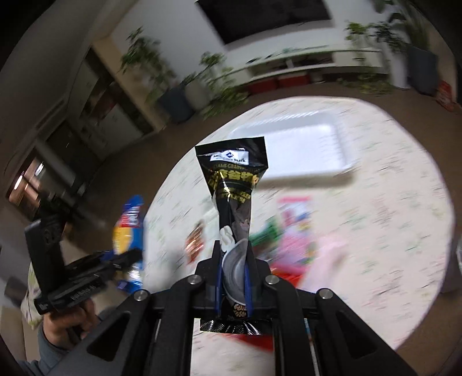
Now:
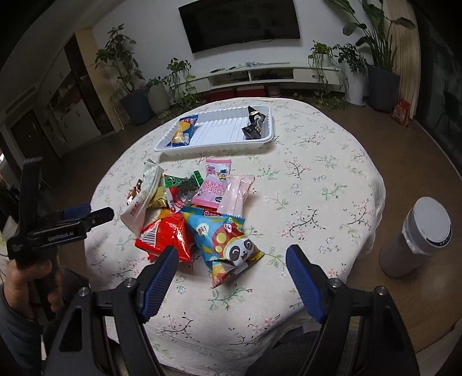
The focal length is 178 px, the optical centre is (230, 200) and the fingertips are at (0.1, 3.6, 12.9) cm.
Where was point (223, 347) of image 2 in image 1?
out of view
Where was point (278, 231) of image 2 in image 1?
[363, 300]
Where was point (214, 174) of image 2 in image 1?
[294, 223]
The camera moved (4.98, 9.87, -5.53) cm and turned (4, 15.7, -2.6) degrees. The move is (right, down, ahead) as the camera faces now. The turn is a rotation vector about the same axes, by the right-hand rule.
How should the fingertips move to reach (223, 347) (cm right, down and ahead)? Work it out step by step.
Same point in image 1: out of view, so can't triangulate
Depth ≈ 15.3 cm
Right of the camera ≈ -0.8 cm
Down from the camera ≈ 16.9 cm
Offset = (right, down, depth) - fingertips = (-0.8, 16.9, 15.3) - (0.1, 3.6, 12.9) = (-0.9, 13.3, 2.4) cm
Would the fingertips close on that exact spot? no
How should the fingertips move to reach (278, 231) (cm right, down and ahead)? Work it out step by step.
Same point in image 1: (363, 300)
Lens distortion: too large to triangulate
Depth ≈ 23.0 cm
Right of the camera ≈ 6.4 cm
Down from the camera ≈ 4.1 cm
Offset = (right, down, depth) - fingertips = (6.4, 4.1, 23.0) - (0.1, 3.6, 12.9) = (6.3, 0.5, 10.1) cm
Would the fingertips close on that exact spot? no
